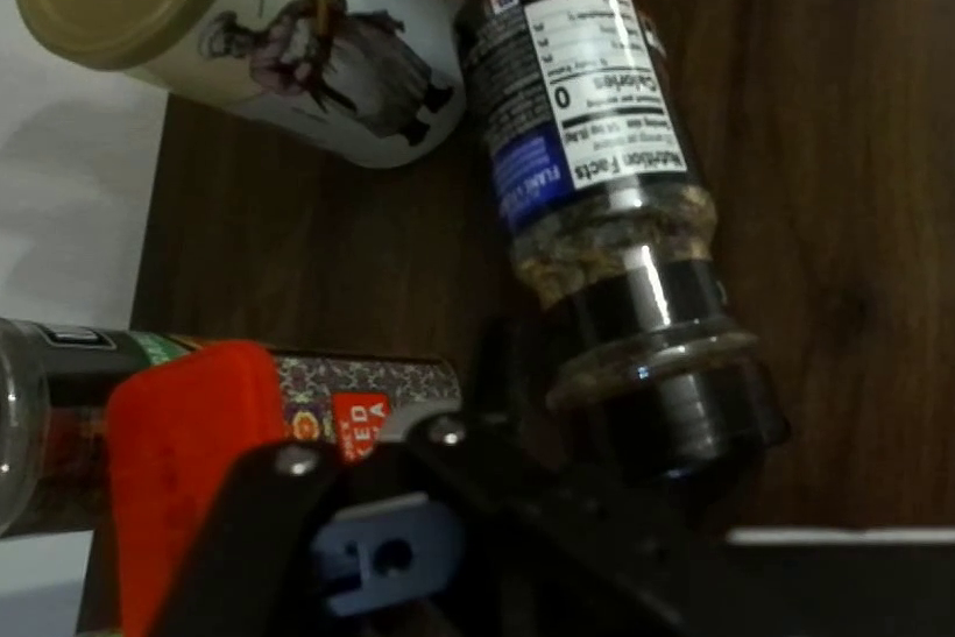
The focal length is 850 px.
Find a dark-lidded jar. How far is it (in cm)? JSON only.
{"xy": [660, 391], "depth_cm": 18.0}
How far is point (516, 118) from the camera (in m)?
0.20
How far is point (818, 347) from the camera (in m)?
0.21
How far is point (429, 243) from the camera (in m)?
0.27
